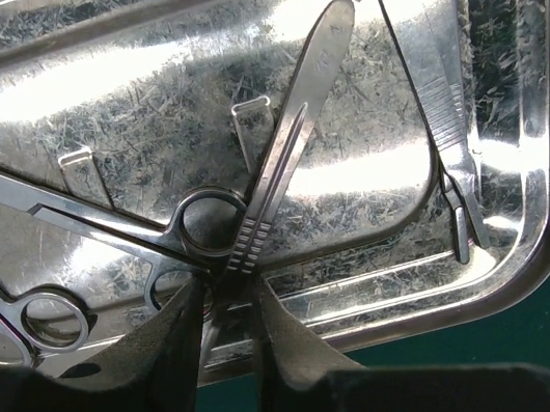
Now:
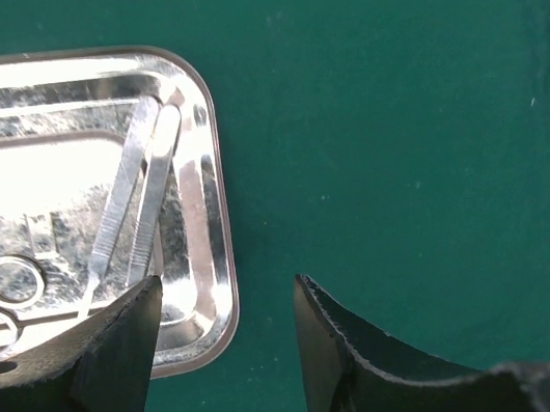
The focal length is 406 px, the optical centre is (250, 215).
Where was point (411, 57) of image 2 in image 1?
out of view
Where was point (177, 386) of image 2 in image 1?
[453, 334]
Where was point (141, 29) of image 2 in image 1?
out of view
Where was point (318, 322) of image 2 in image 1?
on the gripper
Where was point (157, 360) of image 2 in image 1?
[431, 305]
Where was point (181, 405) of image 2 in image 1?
[456, 356]
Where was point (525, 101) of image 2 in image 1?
out of view
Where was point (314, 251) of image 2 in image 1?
out of view
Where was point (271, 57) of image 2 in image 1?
out of view
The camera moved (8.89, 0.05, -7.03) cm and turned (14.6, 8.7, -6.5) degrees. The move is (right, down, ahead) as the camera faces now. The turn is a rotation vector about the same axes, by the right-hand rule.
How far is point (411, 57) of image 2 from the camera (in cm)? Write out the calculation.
In image 1: out of view, so can't triangulate
Depth by eye ≈ 22.0 cm
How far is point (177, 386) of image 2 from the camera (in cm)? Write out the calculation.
In image 1: (453, 334)
Lens distortion: small
With the camera's turn undone = (453, 334) rotated by (-14.6, -8.7, 6.5) degrees = (379, 467)
Disparity in x = 379 - 177 = 202 px
Pixels from centre = 379 - 250 = 129 px
Depth = (focal length × move right - pixels from centre × move ahead) / disparity = (406 × 8.89 - 129 × (-7.03)) / 202 = (3609.34 - (-906.87)) / 202 = 4516.21 / 202 = 22.4 cm
